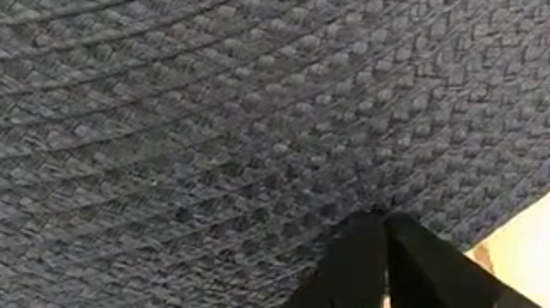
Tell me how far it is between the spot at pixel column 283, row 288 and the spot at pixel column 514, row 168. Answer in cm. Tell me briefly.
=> 5.1 cm or so.
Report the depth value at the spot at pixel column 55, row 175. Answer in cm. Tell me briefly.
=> 9.7 cm.
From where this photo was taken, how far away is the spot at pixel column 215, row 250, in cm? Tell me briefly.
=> Roughly 10.4 cm from the viewpoint.
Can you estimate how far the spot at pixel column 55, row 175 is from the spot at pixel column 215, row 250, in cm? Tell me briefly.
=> Best guess: 3.0 cm.
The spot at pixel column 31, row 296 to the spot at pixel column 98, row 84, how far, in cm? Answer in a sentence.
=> I'd say 4.1 cm.
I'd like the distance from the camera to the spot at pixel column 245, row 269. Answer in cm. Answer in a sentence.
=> The camera is 10.6 cm from the spot at pixel column 245, row 269.
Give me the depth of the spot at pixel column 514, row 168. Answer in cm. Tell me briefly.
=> 10.5 cm.
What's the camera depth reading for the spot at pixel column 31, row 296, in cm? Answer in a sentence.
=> That's 10.3 cm.
